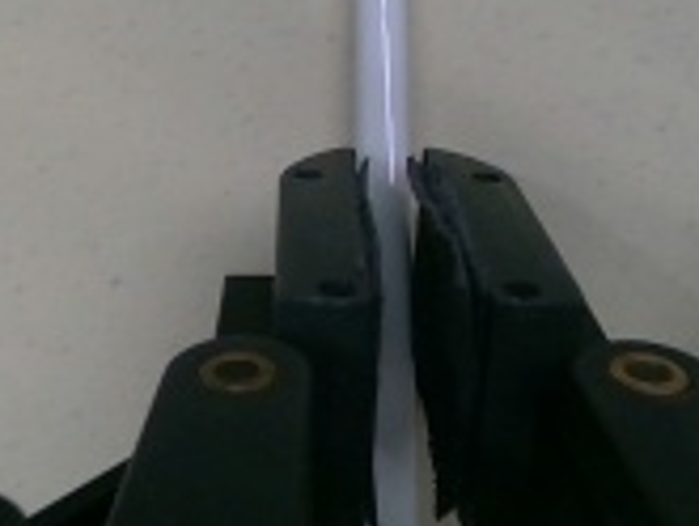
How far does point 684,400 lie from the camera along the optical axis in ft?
0.24

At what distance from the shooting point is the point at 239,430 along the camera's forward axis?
6.7cm

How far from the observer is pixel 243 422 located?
0.07 metres

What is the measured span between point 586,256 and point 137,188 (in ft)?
0.26

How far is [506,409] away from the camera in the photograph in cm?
8.2

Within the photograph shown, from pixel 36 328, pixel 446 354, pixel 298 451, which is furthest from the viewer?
pixel 36 328

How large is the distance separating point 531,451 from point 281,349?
25 mm

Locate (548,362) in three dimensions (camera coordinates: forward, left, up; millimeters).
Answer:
(81, -17, -8)

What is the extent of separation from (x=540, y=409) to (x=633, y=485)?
19 mm

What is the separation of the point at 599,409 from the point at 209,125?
0.341ft

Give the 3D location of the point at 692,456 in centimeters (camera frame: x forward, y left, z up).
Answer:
(6.6, -2.4, -1.3)

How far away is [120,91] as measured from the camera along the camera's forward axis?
159mm

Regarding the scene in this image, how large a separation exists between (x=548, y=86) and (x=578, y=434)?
99mm

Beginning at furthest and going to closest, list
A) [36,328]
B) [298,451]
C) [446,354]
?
[36,328], [446,354], [298,451]

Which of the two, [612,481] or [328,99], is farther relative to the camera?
[328,99]

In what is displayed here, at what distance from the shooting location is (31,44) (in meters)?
0.16

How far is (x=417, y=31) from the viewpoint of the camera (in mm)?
160

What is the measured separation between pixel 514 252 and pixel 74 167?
3.77 inches

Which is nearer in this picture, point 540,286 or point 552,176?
point 540,286

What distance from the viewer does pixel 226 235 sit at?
15.8 cm

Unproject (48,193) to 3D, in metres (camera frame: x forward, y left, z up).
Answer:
(0.157, 0.052, 0.012)

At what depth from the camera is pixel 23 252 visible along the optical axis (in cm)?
15.6
